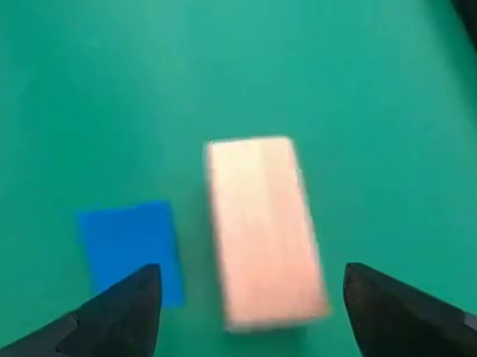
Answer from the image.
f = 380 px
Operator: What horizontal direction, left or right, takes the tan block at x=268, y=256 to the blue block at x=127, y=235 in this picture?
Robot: left
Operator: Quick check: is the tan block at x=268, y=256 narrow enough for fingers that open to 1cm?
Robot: Nope
